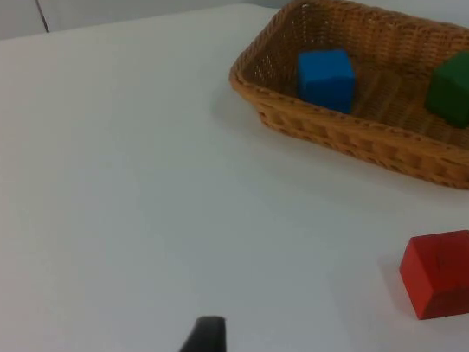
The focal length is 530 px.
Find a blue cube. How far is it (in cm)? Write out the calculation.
Pixel: (326, 73)
Edges: (298, 81), (354, 81)
Size in the image = 354 − 298 = 56 px
Physical size ≈ 5.5 cm
Depth = focal length × physical size / size in the image = 530 × 5.5 / 56 = 52.1 cm
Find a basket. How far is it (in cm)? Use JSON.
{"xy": [395, 49], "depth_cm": 60.7}
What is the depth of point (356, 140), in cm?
51.4
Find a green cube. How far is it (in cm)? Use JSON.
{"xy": [465, 86], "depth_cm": 51.7}
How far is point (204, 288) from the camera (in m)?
0.45
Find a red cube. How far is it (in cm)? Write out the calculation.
Pixel: (447, 276)
Edges: (441, 233), (453, 314)
Size in the image = √((453 − 441)² + (314 − 233)²) = 82 px
Physical size ≈ 6.4 cm
Depth = focal length × physical size / size in the image = 530 × 6.4 / 82 = 41.4 cm
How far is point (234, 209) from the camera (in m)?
0.51
